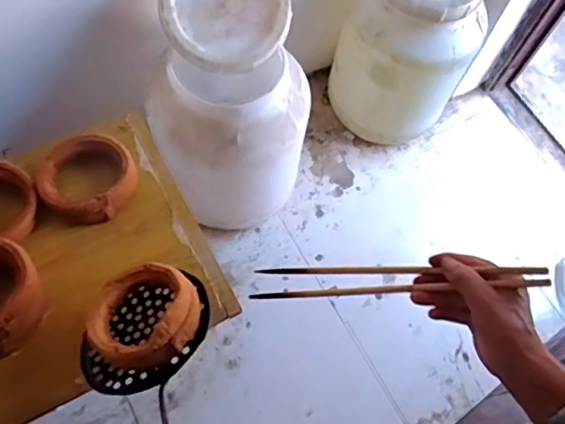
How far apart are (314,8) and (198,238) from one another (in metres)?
0.843

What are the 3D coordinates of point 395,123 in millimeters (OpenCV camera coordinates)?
(347, -271, 1611)

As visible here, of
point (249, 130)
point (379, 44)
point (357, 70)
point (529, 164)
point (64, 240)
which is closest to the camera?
point (64, 240)

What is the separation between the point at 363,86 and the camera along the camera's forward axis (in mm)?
1539

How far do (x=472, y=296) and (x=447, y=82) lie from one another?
3.713 feet

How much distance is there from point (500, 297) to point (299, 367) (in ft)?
3.554

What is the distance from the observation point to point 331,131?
1.764 meters

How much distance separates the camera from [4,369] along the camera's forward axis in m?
0.926

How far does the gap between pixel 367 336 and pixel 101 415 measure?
0.746m

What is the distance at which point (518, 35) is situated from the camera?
157.5 cm

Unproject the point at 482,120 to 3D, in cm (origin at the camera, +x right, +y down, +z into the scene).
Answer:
(68.3, -31.4, 178.5)

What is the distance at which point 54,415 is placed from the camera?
1.460m

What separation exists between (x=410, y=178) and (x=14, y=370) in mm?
1250

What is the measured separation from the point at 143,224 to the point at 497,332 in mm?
757

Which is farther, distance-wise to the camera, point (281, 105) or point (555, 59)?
point (555, 59)

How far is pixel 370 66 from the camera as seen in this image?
57.11 inches

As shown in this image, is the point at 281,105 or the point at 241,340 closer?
the point at 281,105

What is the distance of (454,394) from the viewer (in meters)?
1.458

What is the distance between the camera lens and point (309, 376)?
1.503m

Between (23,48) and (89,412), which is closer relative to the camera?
(89,412)

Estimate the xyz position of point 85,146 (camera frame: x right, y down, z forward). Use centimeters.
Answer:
(-38.4, -12.8, 107.4)

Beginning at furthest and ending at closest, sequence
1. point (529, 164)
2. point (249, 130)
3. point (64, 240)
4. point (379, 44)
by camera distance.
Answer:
1. point (529, 164)
2. point (379, 44)
3. point (249, 130)
4. point (64, 240)

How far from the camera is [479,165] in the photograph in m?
1.760
